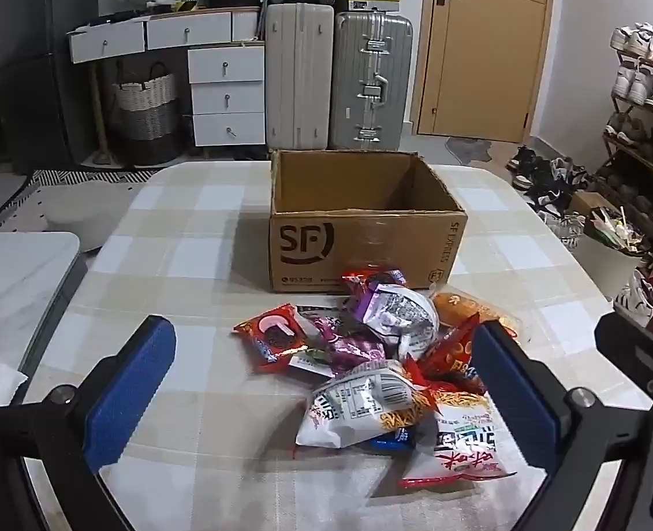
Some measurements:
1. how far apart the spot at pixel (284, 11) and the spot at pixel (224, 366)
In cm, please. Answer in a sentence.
Taking depth into account, the spot at pixel (284, 11) and the spot at pixel (224, 366) are 184.3 centimeters apart.
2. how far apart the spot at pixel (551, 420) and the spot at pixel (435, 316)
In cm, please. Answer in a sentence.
Taking depth into account, the spot at pixel (551, 420) and the spot at pixel (435, 316) are 31.8 centimeters apart.
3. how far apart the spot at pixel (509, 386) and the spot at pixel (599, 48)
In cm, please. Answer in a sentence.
Taking depth into account, the spot at pixel (509, 386) and the spot at pixel (599, 48) are 332.6 centimeters apart.
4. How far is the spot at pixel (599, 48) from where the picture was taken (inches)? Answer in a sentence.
In camera coordinates, the spot at pixel (599, 48) has a depth of 72.6 inches.
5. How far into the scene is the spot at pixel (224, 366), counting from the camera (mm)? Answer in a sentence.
The depth of the spot at pixel (224, 366) is 377 millimeters.
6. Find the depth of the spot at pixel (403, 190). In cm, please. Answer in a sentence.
The spot at pixel (403, 190) has a depth from the camera of 59.5 centimeters.
